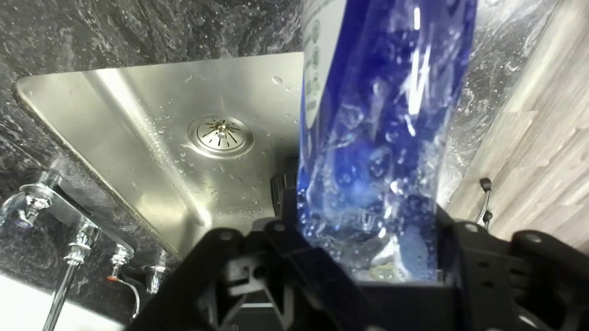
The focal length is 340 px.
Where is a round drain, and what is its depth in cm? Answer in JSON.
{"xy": [222, 137], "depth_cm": 59.9}
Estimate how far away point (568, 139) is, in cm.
164.8
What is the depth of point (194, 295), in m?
0.088
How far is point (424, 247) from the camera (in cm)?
14.1
